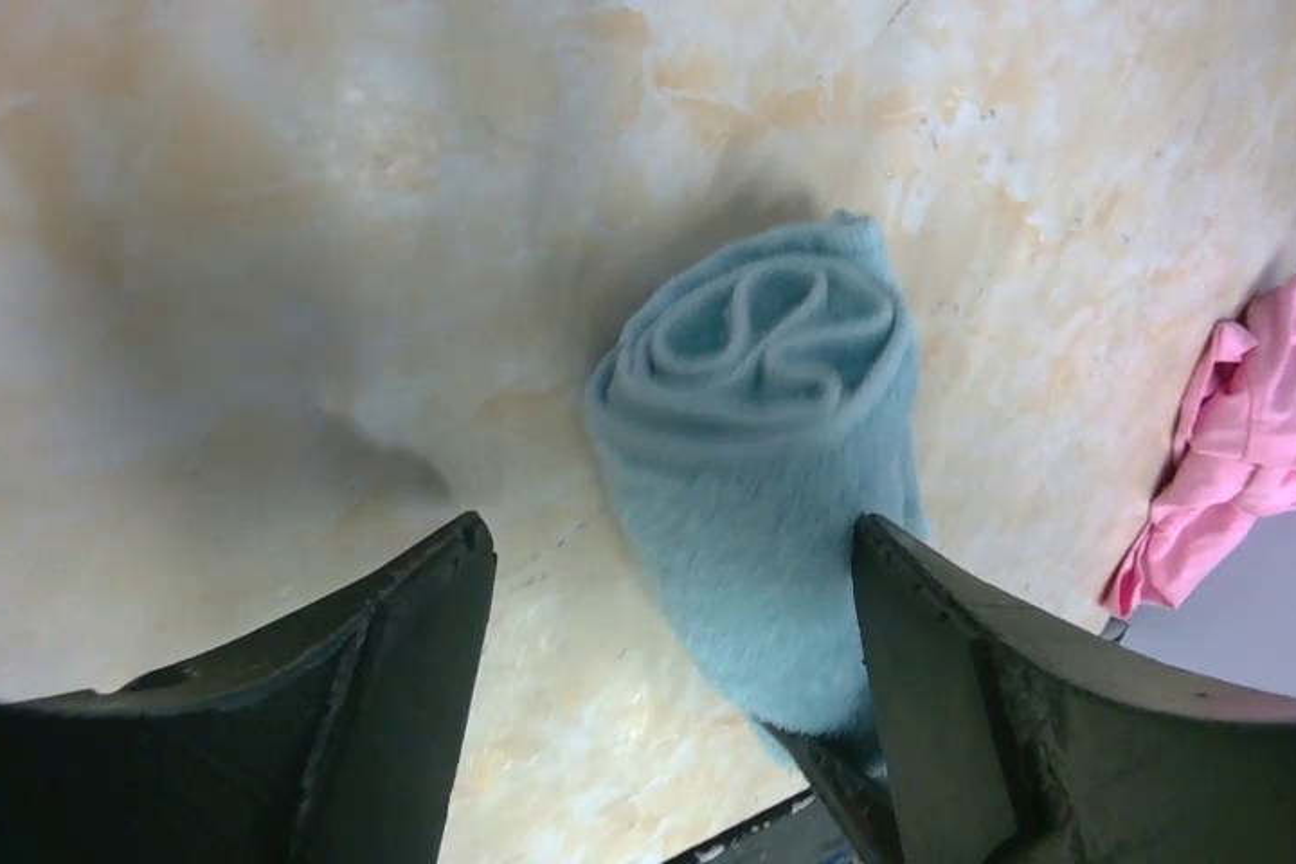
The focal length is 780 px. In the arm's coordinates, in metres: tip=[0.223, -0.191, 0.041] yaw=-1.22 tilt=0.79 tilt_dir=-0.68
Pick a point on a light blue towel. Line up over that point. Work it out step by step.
Light blue towel: pixel (758, 450)
Spot straight below the gripper: (641, 513)
Offset right in the image ≈ 0.014 m
Offset up in the image ≈ 0.016 m
Image right, in the arm's axes = (cos(yaw), sin(yaw)) = (cos(-1.22), sin(-1.22)) = (0.344, -0.939)
Image up, in the arm's axes = (-sin(yaw), cos(yaw)) = (0.939, 0.344)
Move = offset right × image right + offset up × image up = 0.014 × (0.344, -0.939) + 0.016 × (0.939, 0.344) = (0.020, -0.008) m
Target = tip + move = (0.223, -0.191) + (0.020, -0.008) = (0.243, -0.199) m
Length of the move = √(0.020² + (-0.008)²) = 0.022 m
Lined up before moving (within 0.02 m)? 0.022 ≥ 0.02, so no
